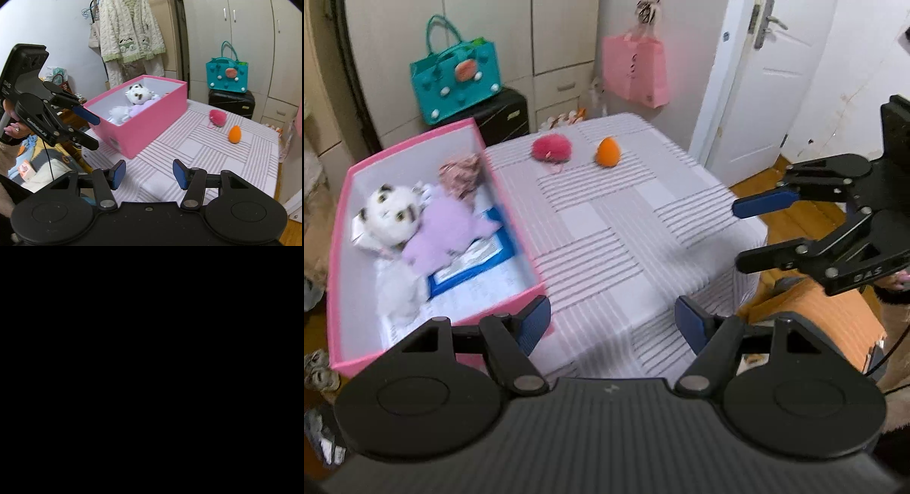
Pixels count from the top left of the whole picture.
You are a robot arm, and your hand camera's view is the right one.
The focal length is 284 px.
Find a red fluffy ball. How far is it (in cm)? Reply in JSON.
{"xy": [552, 149], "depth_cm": 43.3}
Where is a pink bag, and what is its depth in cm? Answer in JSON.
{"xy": [635, 70], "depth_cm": 97.4}
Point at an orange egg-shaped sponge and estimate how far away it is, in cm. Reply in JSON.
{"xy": [608, 152], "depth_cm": 43.7}
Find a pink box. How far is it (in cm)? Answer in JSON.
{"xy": [487, 269], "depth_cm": 31.3}
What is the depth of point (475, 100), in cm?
81.1
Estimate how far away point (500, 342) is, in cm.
8.0
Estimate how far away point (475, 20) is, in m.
0.715
